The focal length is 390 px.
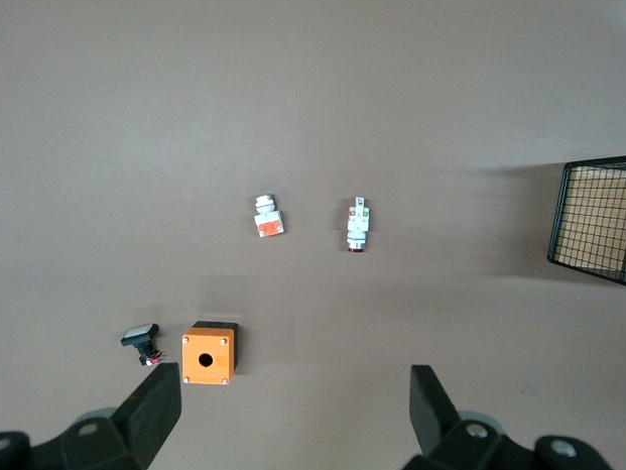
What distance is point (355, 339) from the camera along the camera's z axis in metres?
0.64

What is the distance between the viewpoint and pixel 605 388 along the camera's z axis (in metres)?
0.64

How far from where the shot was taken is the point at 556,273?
61.7cm

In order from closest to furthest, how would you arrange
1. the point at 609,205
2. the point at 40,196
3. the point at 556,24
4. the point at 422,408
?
the point at 422,408 → the point at 609,205 → the point at 556,24 → the point at 40,196

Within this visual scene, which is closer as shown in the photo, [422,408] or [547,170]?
[422,408]

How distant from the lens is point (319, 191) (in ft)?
2.02

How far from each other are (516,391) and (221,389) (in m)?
0.50

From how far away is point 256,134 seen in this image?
60.8 cm

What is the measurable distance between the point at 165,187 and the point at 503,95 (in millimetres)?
542

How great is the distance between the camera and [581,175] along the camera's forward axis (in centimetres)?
56.9

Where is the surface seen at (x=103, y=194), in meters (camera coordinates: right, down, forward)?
(-0.335, -0.065, 0.627)

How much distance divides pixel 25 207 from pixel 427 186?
25.37 inches

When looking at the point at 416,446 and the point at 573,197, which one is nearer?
the point at 573,197

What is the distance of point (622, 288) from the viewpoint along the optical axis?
616 millimetres

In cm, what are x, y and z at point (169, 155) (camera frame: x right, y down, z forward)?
(-22.4, -12.4, 61.6)

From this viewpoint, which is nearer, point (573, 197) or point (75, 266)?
point (573, 197)

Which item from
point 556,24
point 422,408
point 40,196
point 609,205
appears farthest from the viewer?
point 40,196

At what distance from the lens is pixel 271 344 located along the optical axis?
649 millimetres

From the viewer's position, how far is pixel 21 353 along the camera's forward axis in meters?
0.66

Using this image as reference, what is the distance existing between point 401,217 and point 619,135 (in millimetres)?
354

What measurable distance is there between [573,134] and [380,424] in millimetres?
560

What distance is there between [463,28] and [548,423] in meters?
0.66

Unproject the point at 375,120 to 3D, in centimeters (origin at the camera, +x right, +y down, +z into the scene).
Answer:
(9.6, -17.5, 59.9)
